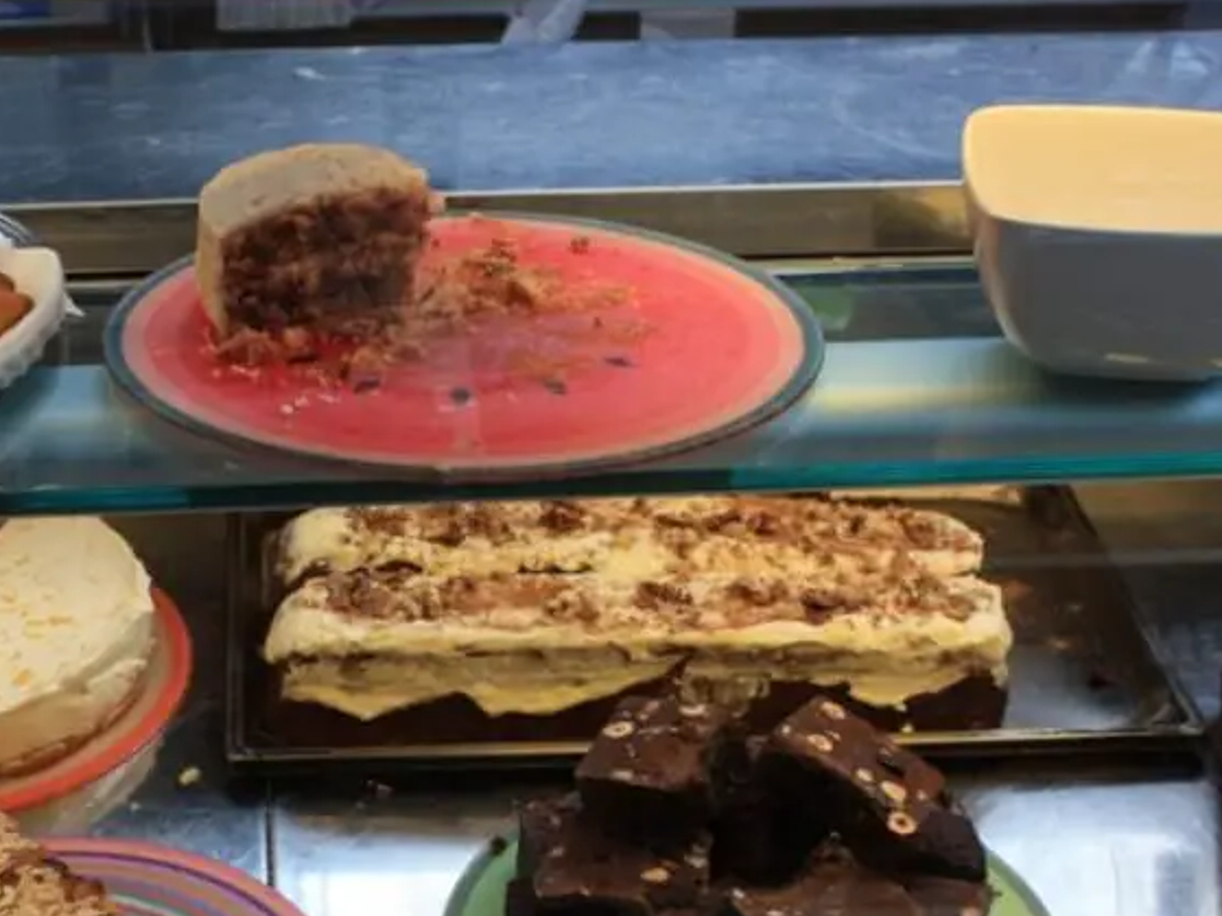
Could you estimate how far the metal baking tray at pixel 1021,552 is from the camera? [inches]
58.5
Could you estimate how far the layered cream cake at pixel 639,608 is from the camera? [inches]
55.6
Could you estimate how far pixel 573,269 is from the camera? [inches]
45.0
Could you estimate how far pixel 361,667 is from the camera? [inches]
54.6
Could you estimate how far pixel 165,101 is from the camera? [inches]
51.7
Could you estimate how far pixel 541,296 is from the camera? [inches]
44.1
